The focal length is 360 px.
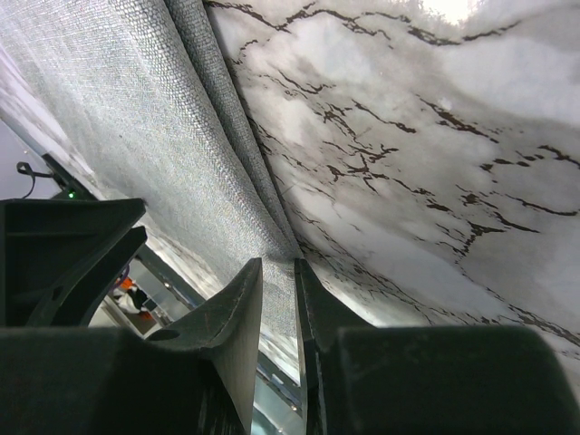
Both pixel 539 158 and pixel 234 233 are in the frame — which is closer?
pixel 539 158

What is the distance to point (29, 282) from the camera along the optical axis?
0.207 m

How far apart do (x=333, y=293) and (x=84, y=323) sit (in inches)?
7.73

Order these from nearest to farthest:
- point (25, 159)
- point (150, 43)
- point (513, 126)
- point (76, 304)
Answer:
point (513, 126) < point (150, 43) < point (76, 304) < point (25, 159)

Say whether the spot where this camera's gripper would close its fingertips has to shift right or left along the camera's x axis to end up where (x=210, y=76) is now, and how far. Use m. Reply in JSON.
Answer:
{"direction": "left", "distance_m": 0.020}

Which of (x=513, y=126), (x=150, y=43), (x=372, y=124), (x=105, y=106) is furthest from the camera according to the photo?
(x=105, y=106)

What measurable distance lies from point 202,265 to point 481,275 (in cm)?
24.6

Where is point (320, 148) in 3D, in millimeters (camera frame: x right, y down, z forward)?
(8, -21, 103)

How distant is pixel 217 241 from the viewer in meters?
0.209

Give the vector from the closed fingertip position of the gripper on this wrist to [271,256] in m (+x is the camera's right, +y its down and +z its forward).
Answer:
(-0.004, -0.002, 0.016)

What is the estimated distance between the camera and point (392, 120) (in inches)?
3.14

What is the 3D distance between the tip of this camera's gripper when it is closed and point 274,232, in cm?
1.4

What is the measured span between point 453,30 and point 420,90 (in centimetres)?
1.3

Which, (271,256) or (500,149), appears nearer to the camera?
(500,149)

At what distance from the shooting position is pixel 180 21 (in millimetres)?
102

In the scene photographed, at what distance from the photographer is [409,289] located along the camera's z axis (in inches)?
4.65

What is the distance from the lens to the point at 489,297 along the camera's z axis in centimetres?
9.5

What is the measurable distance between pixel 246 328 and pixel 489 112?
7.3cm

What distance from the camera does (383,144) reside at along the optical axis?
86mm

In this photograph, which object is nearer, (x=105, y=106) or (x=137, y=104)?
(x=137, y=104)

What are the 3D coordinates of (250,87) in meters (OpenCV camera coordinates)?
(-0.013, -0.039, 0.106)

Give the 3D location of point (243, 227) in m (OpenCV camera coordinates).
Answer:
(-0.023, 0.004, 0.165)

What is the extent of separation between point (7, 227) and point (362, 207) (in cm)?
21.7

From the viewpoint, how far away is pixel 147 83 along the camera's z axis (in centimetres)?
14.1

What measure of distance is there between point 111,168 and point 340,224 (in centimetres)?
23.1

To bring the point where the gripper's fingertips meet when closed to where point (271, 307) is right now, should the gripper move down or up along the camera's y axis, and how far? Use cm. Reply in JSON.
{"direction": "down", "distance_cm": 3.8}

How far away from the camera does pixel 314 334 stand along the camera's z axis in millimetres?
73
